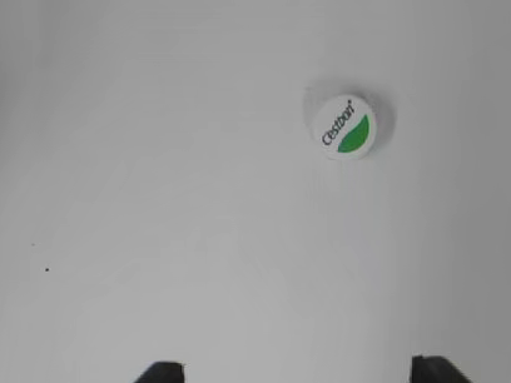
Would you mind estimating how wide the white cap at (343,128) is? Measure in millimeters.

29 millimeters

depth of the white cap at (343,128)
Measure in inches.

It's about 11.1 inches away.

